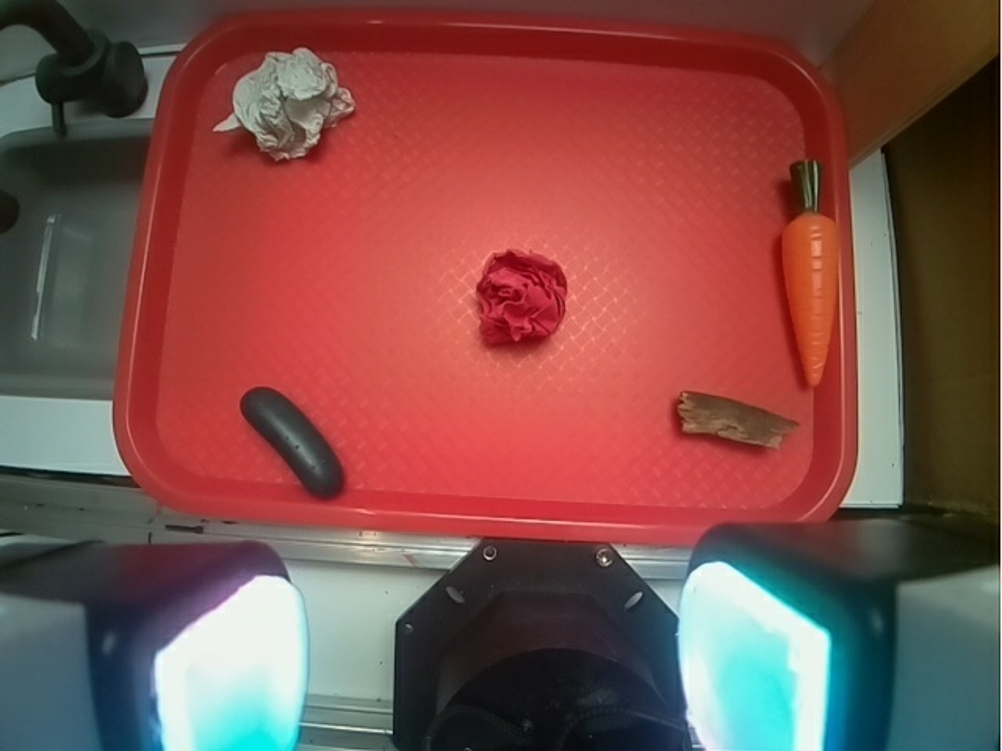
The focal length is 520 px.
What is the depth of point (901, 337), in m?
0.30
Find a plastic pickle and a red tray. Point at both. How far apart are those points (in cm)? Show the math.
Plastic pickle: pixel (290, 441), depth ≈ 27.6 cm
Red tray: pixel (470, 72), depth ≈ 31.1 cm
Offset across the image ≈ 24.3 cm
Depth offset = 31.1 - 27.6 = 3.5 cm
Straight-line distance = √(offset across the image² + depth offset²) = √(24.3² + 3.5²) = 24.6 cm
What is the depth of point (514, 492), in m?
0.29
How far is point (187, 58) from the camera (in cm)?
30.2
